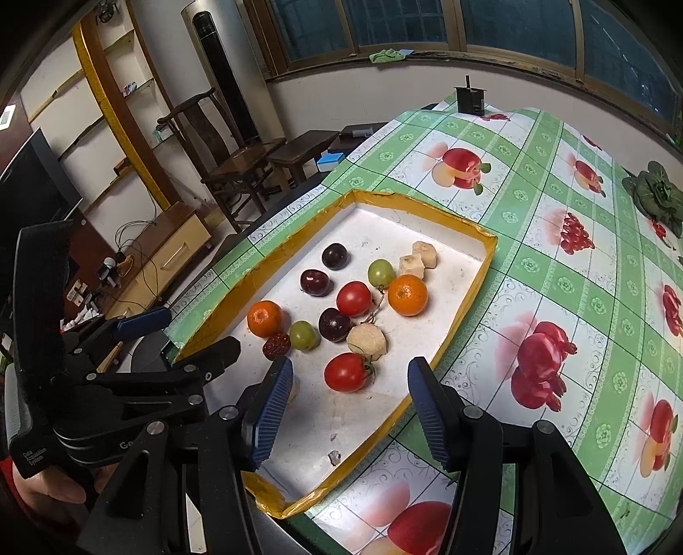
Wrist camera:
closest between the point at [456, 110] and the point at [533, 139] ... point at [533, 139]
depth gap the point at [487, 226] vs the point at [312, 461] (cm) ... 10.6
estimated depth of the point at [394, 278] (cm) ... 24.4
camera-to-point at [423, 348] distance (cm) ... 21.6
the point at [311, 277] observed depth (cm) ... 25.2
